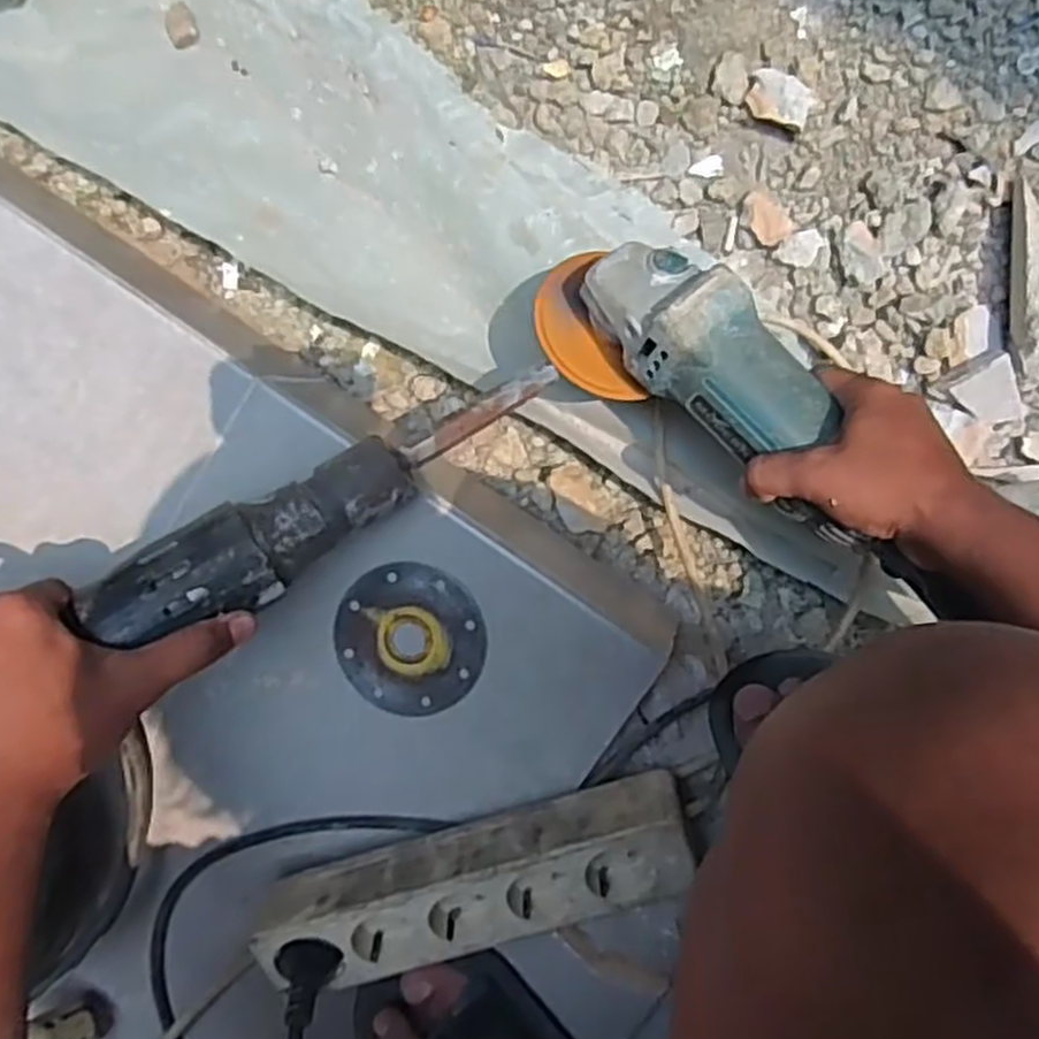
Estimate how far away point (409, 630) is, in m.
0.52
